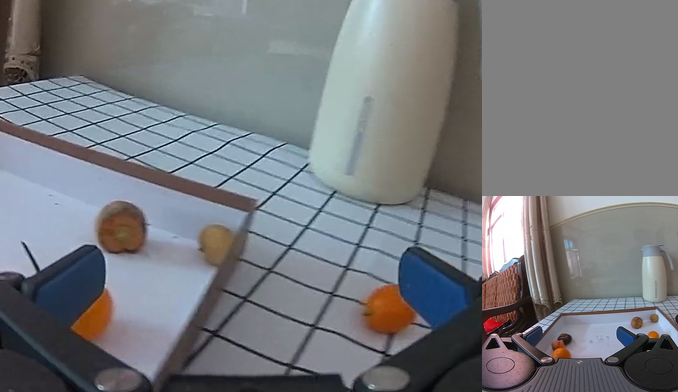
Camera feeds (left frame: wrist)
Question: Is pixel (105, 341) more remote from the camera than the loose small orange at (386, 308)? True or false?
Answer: False.

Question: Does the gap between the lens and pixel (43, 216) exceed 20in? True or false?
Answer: False.

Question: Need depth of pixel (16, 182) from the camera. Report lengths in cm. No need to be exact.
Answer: About 36cm.

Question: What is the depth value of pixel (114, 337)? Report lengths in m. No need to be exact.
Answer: Looks like 0.24m.

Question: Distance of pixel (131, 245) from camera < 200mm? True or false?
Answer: False.

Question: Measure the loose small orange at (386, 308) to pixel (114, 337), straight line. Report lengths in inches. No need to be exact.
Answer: They're about 6in apart.

